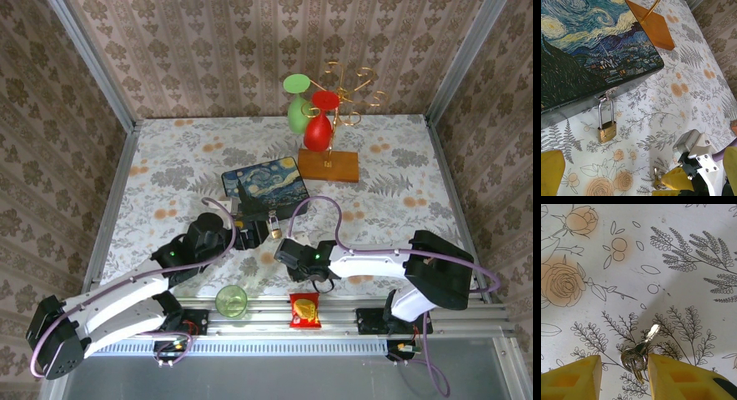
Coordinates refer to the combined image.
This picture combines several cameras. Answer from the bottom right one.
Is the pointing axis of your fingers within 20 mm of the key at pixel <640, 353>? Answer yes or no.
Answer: yes
